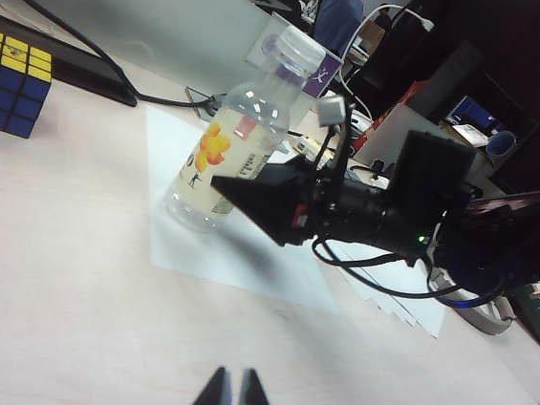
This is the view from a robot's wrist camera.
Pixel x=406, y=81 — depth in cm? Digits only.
113.5
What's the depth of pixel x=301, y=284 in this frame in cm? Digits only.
45.9
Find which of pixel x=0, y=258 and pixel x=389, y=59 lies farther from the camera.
pixel x=389, y=59
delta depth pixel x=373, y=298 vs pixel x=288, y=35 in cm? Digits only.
17.8
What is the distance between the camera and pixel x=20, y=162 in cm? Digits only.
35.3
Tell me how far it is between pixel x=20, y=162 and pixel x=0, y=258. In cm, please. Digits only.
10.6
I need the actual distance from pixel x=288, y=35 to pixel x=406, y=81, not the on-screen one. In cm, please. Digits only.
87.4
